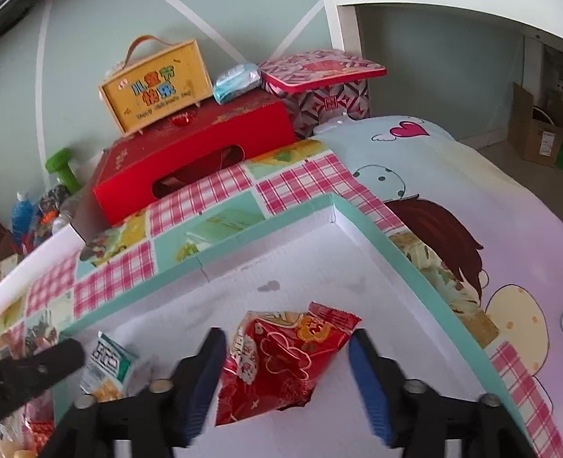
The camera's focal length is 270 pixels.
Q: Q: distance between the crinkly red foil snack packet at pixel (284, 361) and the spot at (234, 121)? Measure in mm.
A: 362
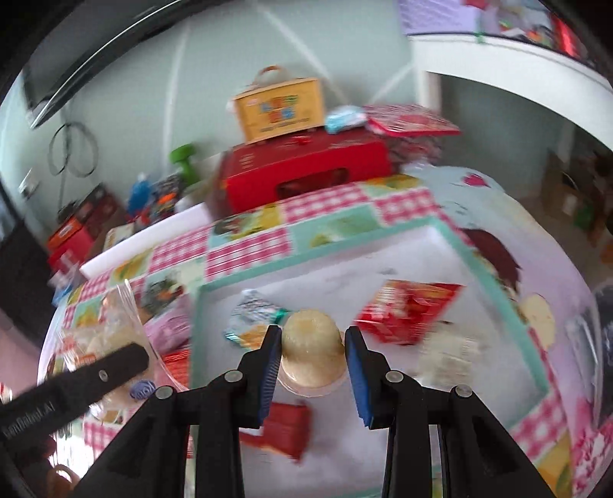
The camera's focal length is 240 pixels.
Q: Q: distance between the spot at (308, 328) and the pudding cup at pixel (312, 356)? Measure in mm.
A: 14
